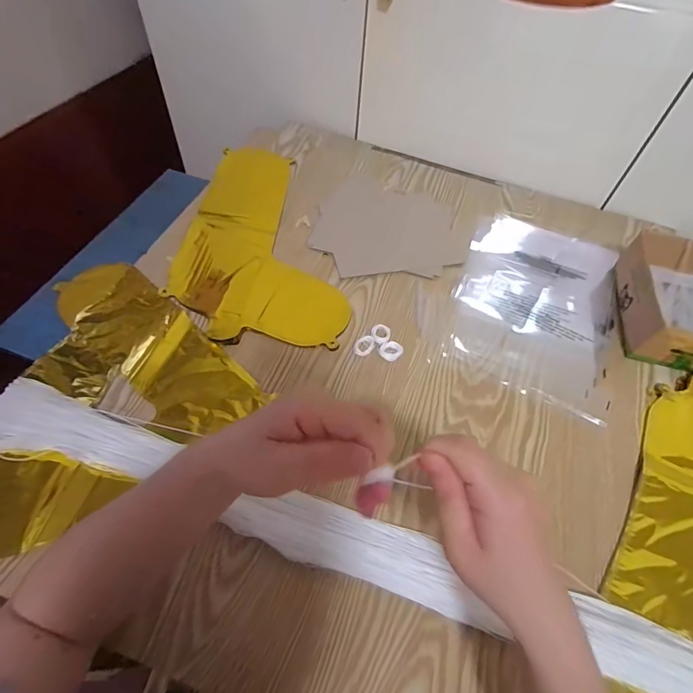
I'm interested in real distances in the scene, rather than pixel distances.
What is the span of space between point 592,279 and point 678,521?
340 mm

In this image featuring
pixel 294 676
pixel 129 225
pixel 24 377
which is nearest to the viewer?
pixel 294 676

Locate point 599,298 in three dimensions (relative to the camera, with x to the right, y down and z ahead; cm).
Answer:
(36.9, -7.0, 60.5)

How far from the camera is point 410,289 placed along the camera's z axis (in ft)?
1.93

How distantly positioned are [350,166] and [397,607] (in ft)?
2.19

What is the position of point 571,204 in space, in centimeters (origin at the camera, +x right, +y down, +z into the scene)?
(40.4, -25.4, 74.4)

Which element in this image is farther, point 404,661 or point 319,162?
point 319,162

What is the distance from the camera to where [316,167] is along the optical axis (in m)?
0.73

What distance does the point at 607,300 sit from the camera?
23.79 inches

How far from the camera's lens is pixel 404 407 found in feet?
1.59

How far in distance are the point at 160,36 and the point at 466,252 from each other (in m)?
0.78

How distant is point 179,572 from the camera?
37.2 cm

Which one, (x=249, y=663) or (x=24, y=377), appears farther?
(x=24, y=377)

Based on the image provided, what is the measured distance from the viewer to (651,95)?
23.55 inches

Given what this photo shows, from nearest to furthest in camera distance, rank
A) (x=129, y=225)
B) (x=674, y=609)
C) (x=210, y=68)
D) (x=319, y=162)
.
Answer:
(x=674, y=609) → (x=129, y=225) → (x=319, y=162) → (x=210, y=68)

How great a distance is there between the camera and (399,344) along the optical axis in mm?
533

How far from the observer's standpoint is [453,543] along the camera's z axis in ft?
0.74

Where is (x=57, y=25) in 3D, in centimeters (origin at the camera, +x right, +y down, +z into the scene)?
(-61.1, -68.0, 87.9)

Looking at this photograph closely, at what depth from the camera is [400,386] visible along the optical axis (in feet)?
1.64

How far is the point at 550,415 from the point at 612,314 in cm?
20.6

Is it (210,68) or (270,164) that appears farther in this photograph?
(210,68)

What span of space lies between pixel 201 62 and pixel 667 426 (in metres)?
1.12

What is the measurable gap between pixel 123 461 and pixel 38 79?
3.062 feet
